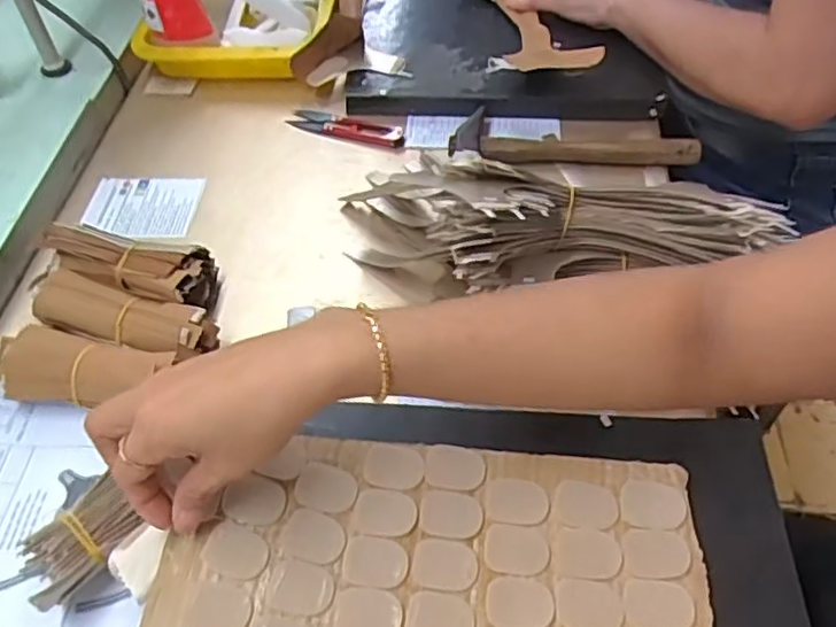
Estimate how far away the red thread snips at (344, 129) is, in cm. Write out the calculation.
Edges: (285, 120), (404, 143)
Actual size: about 11.7 cm
Size in pixels = sqrt((404 - 285)^2 + (143 - 120)^2) = 121 px
Focal length: about 700 px
Depth = focal length * actual size / size in pixels = 700 * 11.7 / 121 = 67.7 cm
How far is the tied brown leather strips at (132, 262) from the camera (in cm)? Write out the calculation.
Edges: (43, 244), (219, 277)
Actual size: about 13.7 cm
Size in pixels = sqrt((219 - 43)^2 + (277 - 244)^2) = 179 px
Depth = focal length * actual size / size in pixels = 700 * 13.7 / 179 = 53.6 cm
